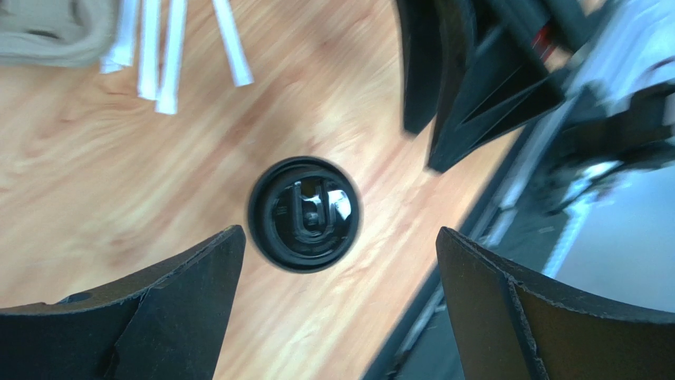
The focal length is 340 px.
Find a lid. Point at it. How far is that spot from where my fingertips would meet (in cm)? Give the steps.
Where the fingertips would meet: pixel (340, 237), depth ≈ 14.9 cm
Lid: pixel (305, 214), depth ≈ 24.4 cm
Forward = object depth - fingertip depth = 24.4 - 14.9 = 9.5 cm
Right of the fingertips ≈ -2.6 cm
Down from the fingertips ≈ -0.4 cm
Straight-line distance = sqrt(forward^2 + right^2 + down^2) = sqrt(9.5^2 + (-2.6)^2 + (-0.4)^2) = 9.9 cm
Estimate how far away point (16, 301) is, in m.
0.270
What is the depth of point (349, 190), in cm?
25.8
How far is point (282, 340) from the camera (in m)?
0.346
